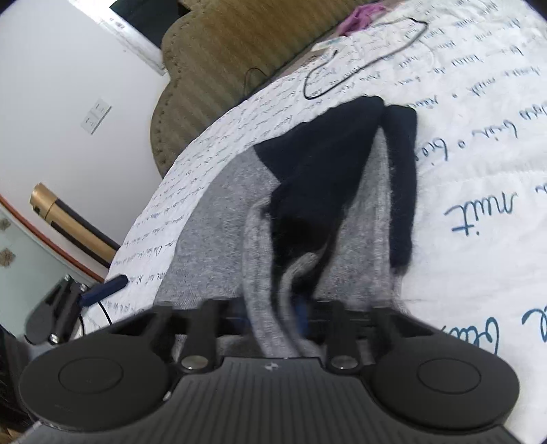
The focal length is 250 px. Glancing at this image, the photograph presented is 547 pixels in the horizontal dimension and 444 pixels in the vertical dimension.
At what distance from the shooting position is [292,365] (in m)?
0.058

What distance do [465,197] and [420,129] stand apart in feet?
0.275

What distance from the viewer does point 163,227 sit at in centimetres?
51.3

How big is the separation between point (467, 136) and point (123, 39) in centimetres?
144.4

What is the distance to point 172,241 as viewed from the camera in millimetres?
418

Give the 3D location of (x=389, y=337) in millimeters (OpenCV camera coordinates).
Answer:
(34, 31, 63)

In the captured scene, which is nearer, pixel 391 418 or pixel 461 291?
pixel 391 418

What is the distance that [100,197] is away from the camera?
3.588ft

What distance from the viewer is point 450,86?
0.544 ft

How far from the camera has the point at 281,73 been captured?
3.508 ft

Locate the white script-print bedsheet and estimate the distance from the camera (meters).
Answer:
(478, 154), 0.118 meters

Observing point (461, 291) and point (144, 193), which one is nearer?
point (461, 291)

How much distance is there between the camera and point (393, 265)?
11.2cm

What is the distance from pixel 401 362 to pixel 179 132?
124.5cm

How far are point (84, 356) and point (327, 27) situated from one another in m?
1.587

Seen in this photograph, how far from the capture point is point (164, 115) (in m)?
1.040

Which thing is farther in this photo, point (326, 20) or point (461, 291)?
point (326, 20)

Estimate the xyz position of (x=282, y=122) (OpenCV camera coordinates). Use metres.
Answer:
(0.020, -0.179, 0.400)
